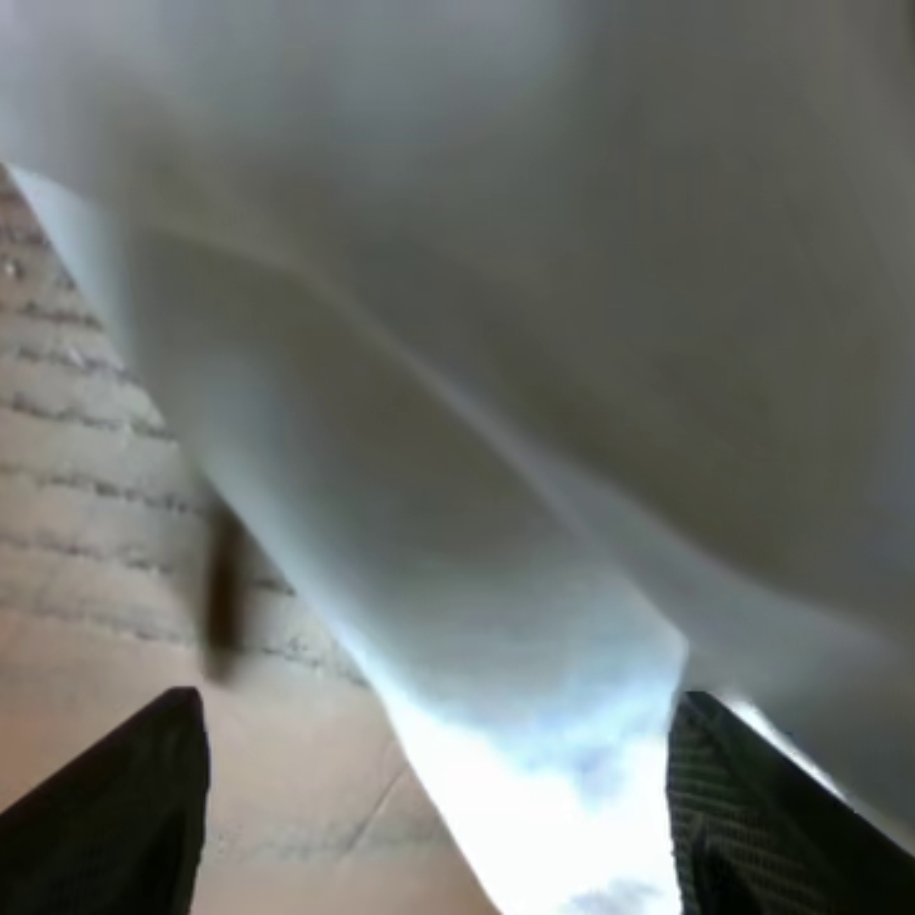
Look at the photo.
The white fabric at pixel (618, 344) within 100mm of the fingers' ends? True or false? true
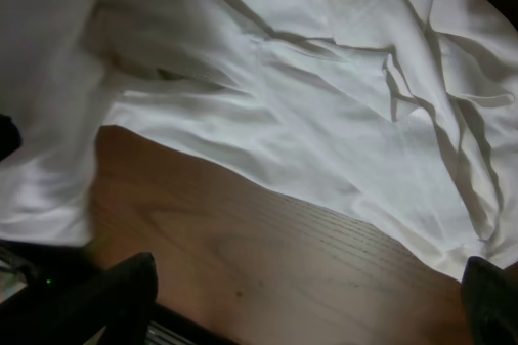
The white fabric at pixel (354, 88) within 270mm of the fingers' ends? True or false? true
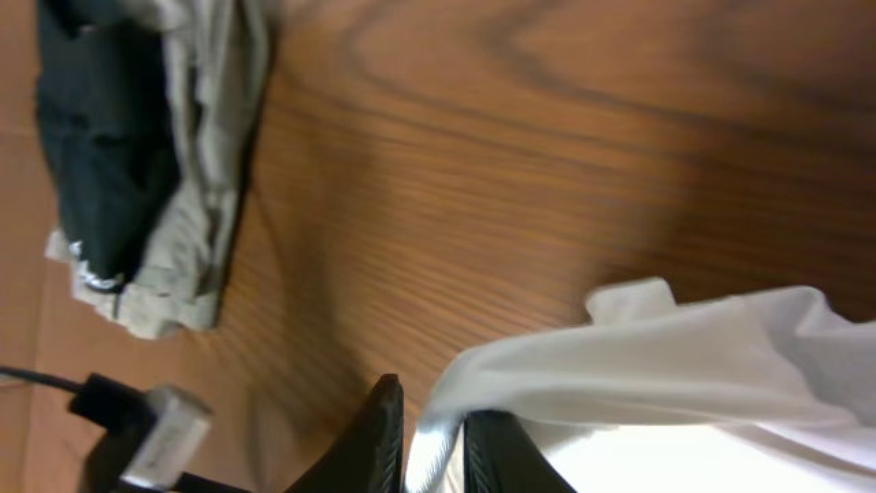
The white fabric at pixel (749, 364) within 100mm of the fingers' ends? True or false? false
